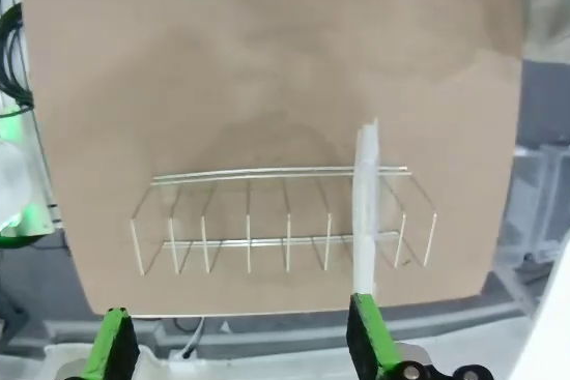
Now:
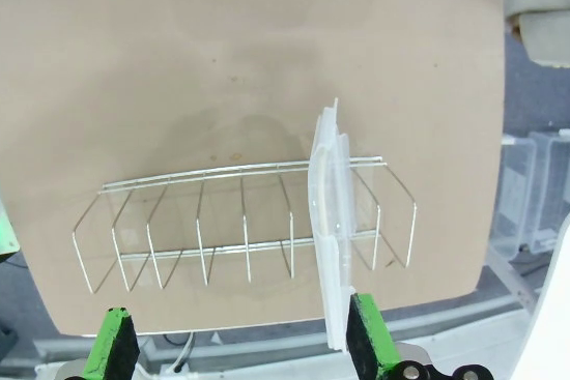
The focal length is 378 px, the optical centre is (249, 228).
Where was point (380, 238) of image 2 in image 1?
[402, 240]
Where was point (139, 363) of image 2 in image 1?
[148, 349]
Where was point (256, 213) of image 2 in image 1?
[293, 211]
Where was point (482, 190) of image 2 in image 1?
[494, 201]
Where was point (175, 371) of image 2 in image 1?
[184, 357]
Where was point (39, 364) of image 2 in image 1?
[49, 345]
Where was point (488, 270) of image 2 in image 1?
[493, 276]
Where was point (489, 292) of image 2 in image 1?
[493, 297]
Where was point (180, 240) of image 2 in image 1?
[222, 231]
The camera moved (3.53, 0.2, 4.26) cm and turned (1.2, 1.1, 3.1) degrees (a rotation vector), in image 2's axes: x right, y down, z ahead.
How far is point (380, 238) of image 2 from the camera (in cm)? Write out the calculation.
Same point in image 1: (402, 240)
Lens distortion: too large to triangulate
Depth ~ 42.1 cm
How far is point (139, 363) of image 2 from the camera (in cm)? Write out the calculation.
Same point in image 1: (148, 349)
Lens distortion: too large to triangulate
Depth ~ 167.1 cm
